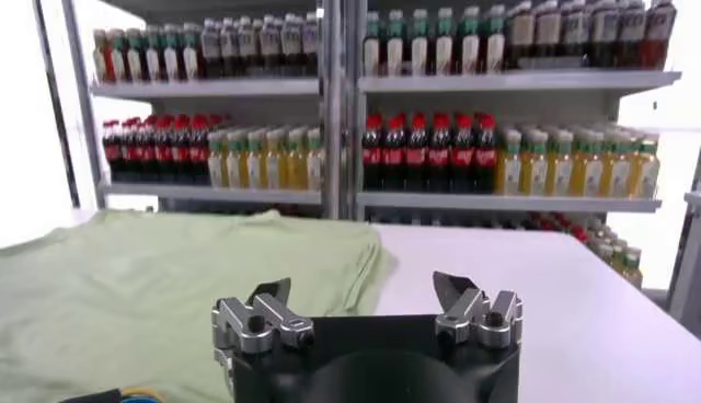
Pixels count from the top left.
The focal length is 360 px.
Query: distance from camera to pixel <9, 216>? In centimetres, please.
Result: 52.6 centimetres
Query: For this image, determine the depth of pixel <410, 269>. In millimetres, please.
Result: 417 millimetres
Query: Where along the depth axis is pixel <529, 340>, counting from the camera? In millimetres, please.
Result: 319 millimetres
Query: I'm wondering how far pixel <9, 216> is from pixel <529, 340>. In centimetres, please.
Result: 69.8 centimetres
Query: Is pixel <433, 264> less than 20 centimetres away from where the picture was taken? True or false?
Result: false
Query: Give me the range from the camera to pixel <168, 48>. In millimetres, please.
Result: 863 millimetres
